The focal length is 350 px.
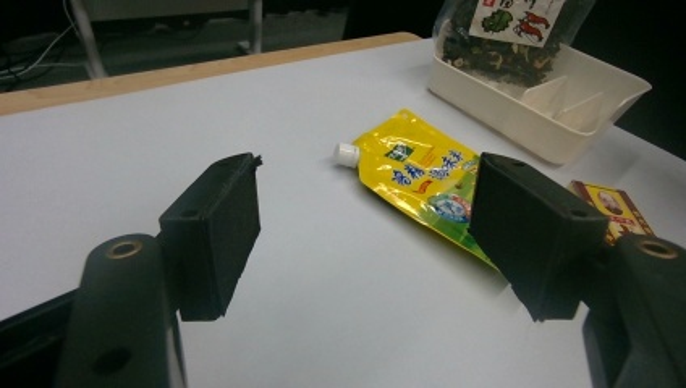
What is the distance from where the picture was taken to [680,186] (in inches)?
17.50

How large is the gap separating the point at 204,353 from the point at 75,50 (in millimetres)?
2024

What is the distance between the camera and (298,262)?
26.0cm

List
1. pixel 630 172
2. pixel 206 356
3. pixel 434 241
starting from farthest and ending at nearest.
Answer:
pixel 630 172
pixel 434 241
pixel 206 356

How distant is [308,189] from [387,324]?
13.6cm

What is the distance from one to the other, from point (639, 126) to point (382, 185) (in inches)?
21.64

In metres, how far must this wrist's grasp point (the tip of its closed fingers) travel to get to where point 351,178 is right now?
0.232

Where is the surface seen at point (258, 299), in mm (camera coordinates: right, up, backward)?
(-56, -70, -233)

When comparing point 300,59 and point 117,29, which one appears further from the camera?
point 117,29

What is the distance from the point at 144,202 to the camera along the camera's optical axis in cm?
27.4

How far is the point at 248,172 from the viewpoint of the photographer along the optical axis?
0.098 m

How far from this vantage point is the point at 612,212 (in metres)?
0.338

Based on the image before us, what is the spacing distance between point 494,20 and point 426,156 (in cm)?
21.3

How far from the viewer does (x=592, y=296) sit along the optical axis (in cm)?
7.2

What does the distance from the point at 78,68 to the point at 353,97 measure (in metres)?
1.700

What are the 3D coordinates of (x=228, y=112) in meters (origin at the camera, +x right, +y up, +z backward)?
(-0.124, 0.089, -0.381)

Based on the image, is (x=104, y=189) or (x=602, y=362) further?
(x=104, y=189)

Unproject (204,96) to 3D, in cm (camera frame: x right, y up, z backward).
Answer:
(-15.6, 11.1, -39.6)

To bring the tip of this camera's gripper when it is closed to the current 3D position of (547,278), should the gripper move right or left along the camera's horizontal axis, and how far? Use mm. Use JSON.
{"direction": "right", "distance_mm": 41}

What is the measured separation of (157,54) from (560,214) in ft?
6.924

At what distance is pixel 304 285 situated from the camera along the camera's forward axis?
24.7 centimetres

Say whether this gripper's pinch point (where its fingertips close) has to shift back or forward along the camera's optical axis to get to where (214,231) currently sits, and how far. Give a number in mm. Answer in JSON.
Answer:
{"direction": "back", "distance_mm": 32}

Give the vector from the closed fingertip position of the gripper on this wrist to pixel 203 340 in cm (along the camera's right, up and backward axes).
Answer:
(-8.8, -9.2, -10.0)

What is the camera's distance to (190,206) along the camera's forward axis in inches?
3.02

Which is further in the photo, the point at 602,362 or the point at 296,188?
the point at 296,188

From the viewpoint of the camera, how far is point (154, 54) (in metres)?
1.782

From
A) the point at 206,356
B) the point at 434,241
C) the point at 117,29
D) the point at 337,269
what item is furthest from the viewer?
the point at 117,29
